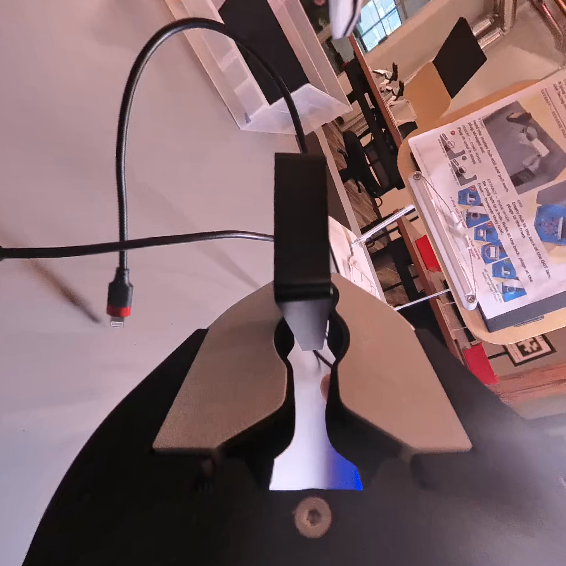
Estimate the real-world distance between pixel 97,258 and pixel 147,153.
A: 22.3 cm
B: 11.1 cm
C: 5.5 cm
D: 44.8 cm
B
distance from camera to pixel 147,153?
A: 11.9 cm
B: 5.4 cm
C: 26.1 cm
C
Camera distance of pixel 78,202?
A: 12.6 cm
B: 19.8 cm
B
Pixel 453,75: more than 400 cm from the lens or not?
A: Yes
B: No
B
Answer this for the image: pixel 215,276 closer to the camera than pixel 557,401?
A: Yes
B: No
A
In terms of distance from the camera, does pixel 423,59 exceed pixel 97,258?
A: Yes
B: No
A
